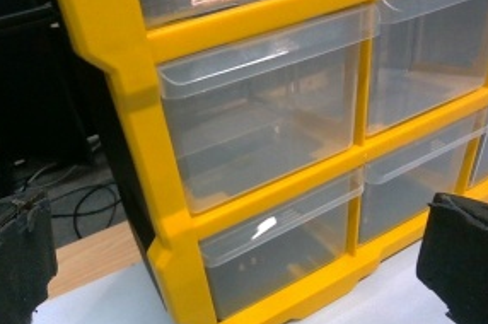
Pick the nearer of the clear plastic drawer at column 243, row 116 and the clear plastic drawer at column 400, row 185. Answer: the clear plastic drawer at column 243, row 116
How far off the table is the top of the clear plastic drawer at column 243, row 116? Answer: 0.200m
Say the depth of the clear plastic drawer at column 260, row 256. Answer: 0.238m
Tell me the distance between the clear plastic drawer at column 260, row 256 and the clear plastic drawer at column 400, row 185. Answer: 0.124m
